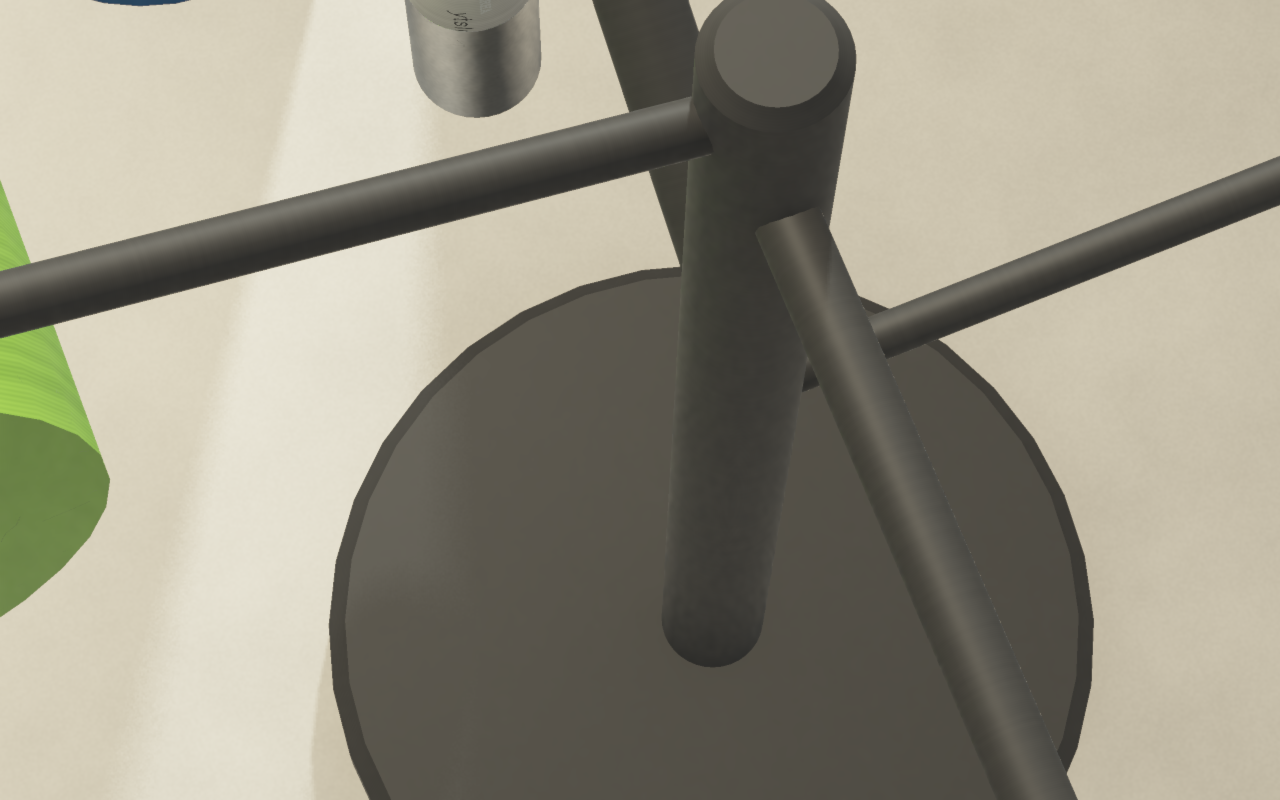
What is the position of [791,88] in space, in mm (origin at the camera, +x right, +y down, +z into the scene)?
(16, -33, 360)

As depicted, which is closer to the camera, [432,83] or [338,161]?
[432,83]

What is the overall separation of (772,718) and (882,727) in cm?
1.8

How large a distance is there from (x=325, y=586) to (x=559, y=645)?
4.5 centimetres

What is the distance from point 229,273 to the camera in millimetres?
355

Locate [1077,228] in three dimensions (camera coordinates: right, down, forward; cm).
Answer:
(7.9, -3.1, 61.9)

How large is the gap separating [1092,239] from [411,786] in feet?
0.551

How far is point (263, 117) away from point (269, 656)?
3.96 inches

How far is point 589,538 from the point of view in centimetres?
58.5

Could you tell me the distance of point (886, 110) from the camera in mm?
626

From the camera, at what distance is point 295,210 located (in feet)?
1.169

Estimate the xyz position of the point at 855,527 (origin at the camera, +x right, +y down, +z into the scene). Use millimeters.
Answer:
(37, 22, 586)

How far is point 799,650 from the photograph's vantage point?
579 millimetres

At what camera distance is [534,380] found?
59.4 centimetres

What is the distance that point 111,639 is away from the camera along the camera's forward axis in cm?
59.3

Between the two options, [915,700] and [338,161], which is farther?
[338,161]

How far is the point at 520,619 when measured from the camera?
0.580 metres

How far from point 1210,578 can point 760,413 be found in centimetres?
17.2

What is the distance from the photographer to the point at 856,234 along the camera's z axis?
618 mm

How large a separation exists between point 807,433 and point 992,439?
3.2cm

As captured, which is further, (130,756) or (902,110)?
(902,110)
